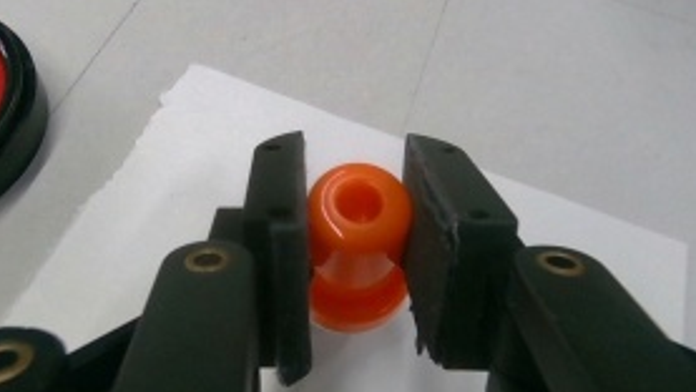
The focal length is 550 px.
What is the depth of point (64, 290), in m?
0.12
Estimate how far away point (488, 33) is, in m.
0.18
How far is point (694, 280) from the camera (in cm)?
14.3
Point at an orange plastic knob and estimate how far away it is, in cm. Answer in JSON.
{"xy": [358, 199], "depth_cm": 10.4}
